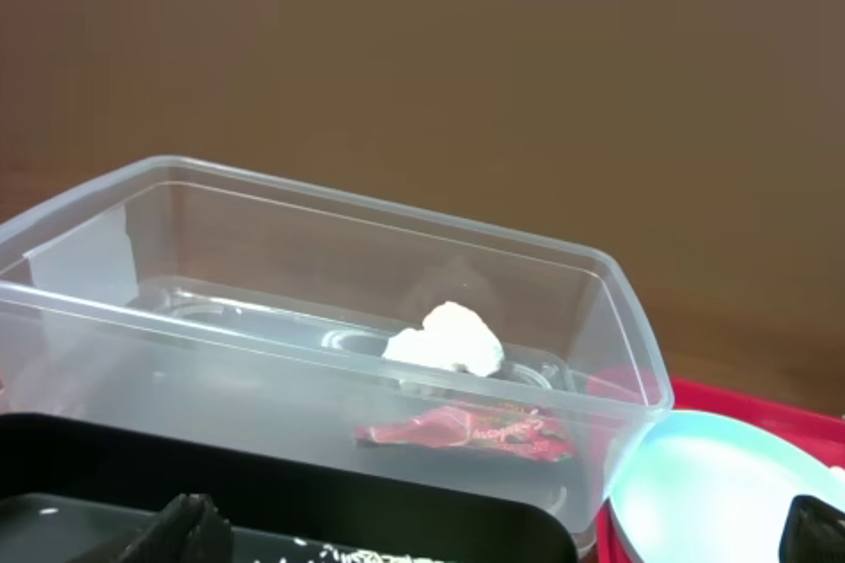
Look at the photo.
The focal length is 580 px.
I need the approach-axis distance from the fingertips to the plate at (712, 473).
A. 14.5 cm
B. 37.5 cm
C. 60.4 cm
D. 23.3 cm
D.
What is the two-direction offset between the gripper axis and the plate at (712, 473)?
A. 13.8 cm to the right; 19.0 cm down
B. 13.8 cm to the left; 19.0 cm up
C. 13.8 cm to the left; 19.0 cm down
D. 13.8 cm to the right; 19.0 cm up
A.
